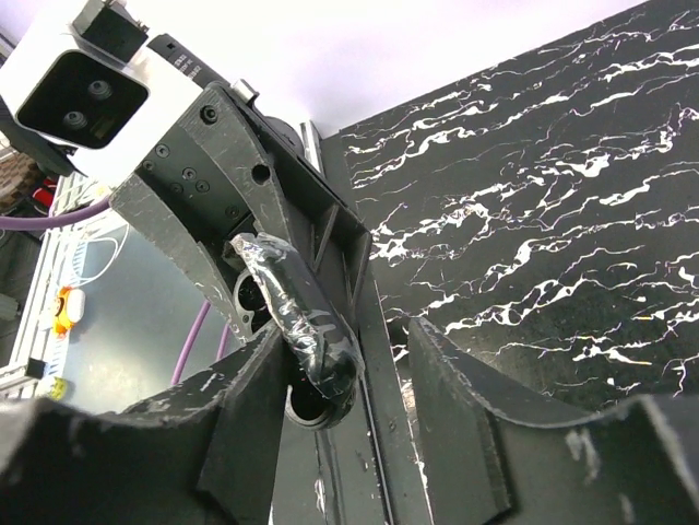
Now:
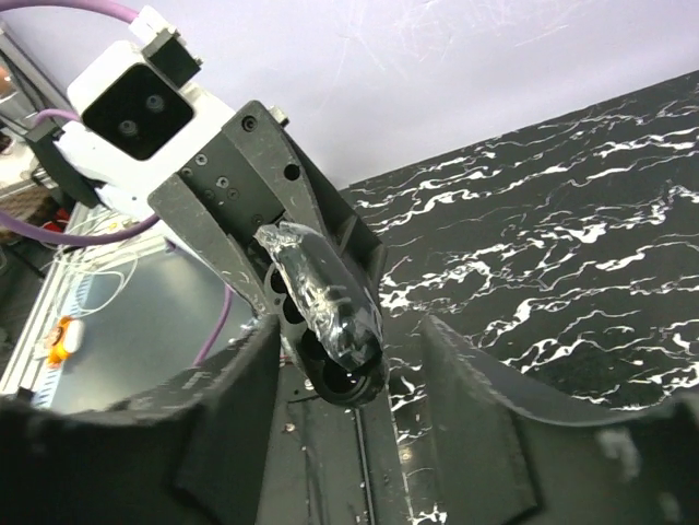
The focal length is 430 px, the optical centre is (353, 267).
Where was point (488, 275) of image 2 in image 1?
[487, 217]
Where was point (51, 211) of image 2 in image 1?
[40, 178]
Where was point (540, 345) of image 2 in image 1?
[541, 286]
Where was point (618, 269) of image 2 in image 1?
[622, 203]
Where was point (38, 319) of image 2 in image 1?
[39, 290]
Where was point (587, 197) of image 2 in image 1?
[590, 127]
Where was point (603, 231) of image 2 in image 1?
[607, 163]
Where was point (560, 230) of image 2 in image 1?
[562, 165]
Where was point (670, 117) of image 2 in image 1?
[682, 30]
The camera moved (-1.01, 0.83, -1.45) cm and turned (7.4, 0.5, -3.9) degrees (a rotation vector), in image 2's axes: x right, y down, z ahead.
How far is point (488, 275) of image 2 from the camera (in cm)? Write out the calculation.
In image 1: (487, 217)
Lens distortion: small
With the camera's turn undone = (487, 217) rotated by (-7.4, -0.5, 3.9) degrees = (483, 282)
Disparity in y = 282 - 275 = 7 px, too small to triangulate
Depth ≈ 54.1 cm
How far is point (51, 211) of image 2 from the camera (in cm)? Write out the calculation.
In image 1: (40, 178)
Lens distortion: small
With the camera's turn undone = (40, 178) rotated by (-7.4, -0.5, 3.9) degrees = (46, 214)
Disparity in x = 46 - 51 = -5 px, too small to triangulate
Depth ≈ 149.6 cm
